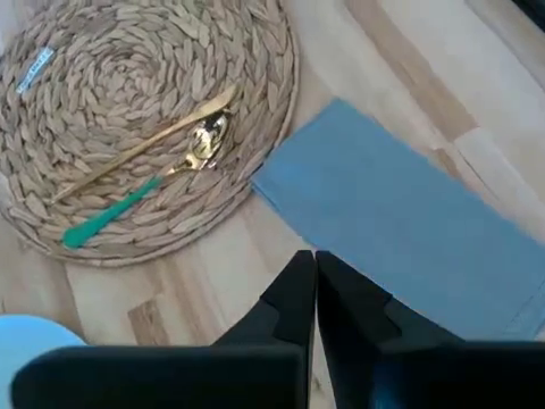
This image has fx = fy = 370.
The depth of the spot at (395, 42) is 13.6 inches.
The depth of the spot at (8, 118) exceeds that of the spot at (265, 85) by 2.6 inches.
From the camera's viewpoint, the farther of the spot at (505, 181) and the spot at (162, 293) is the spot at (162, 293).
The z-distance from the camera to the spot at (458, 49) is 12.9 inches.
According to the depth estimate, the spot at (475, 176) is 11.6 inches from the camera.
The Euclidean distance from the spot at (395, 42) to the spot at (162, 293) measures 12.5 inches.
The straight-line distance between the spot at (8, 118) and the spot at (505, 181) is 19.9 inches.
